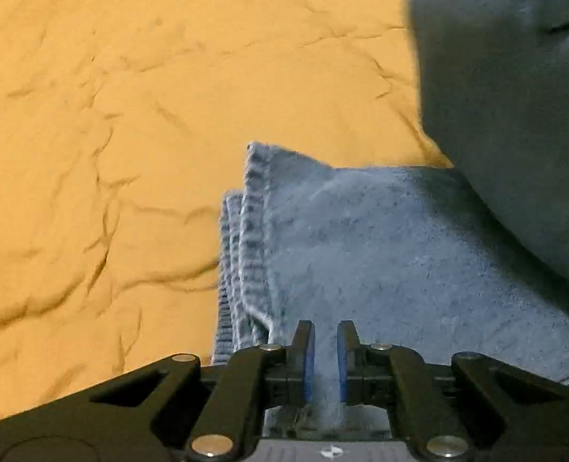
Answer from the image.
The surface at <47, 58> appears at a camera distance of 48.3 cm.
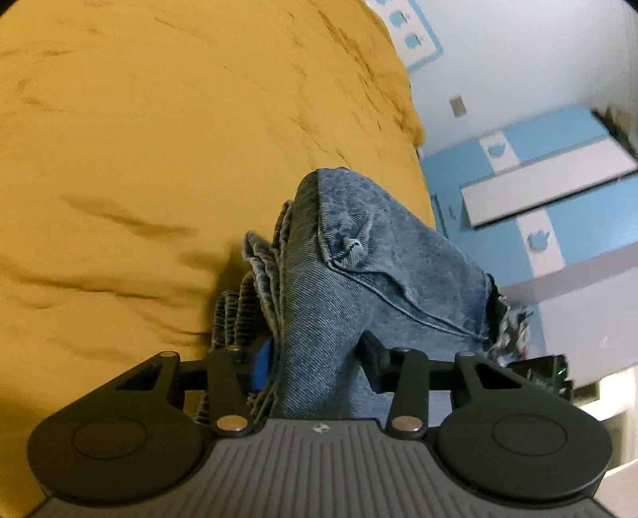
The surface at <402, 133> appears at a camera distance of 109.0 cm.
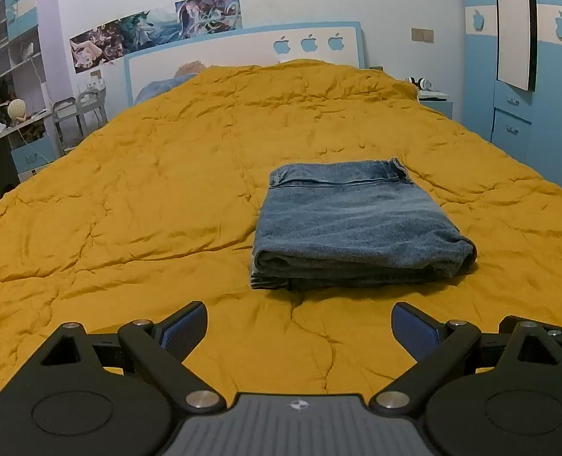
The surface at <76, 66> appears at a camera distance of 177.5 cm.
